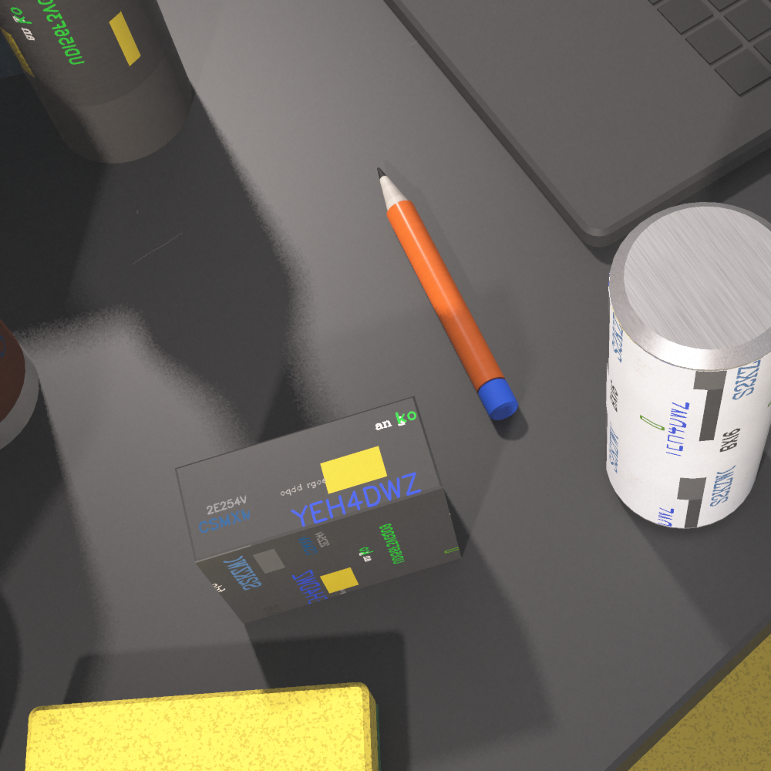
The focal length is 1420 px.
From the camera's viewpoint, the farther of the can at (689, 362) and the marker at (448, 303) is the marker.
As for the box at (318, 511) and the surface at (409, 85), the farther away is the surface at (409, 85).
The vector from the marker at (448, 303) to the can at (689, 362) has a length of 17 cm.
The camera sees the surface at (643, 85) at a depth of 57 cm.
